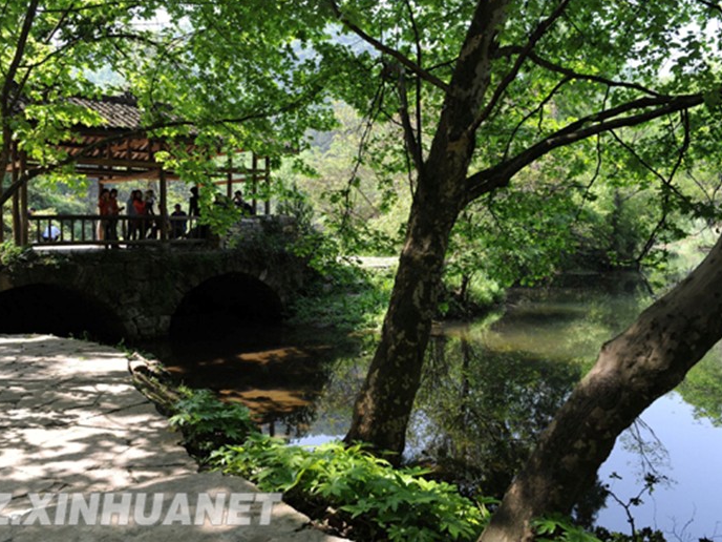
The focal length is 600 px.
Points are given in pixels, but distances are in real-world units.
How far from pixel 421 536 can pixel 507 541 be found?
0.36 meters

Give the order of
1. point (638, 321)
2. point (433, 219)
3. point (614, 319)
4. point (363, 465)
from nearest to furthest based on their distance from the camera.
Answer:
1. point (638, 321)
2. point (363, 465)
3. point (433, 219)
4. point (614, 319)

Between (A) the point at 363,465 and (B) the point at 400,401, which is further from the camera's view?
(B) the point at 400,401

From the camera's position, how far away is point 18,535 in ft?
8.88

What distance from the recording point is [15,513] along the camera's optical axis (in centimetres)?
303

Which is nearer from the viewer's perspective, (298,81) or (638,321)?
(638,321)

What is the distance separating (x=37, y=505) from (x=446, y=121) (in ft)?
12.1

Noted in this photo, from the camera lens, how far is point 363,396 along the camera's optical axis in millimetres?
4886

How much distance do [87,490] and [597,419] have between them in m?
2.79

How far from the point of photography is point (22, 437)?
437cm

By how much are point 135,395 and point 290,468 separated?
281cm

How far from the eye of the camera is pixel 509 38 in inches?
230

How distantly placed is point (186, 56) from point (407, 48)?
281cm

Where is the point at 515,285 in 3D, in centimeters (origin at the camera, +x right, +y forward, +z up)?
(664, 2569, -61)

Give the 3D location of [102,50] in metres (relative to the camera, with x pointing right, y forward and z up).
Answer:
(-3.09, 7.13, 2.63)

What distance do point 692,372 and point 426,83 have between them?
8.92 m

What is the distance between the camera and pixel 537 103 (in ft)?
22.1

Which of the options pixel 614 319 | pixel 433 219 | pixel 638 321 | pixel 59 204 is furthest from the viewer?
pixel 59 204

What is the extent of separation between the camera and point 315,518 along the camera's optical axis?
3.00 m

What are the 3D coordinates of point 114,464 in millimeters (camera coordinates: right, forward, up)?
(-1566, 3787, -1232)

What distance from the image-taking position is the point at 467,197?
4.69 m

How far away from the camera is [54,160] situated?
6779mm

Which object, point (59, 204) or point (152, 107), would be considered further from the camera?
point (59, 204)
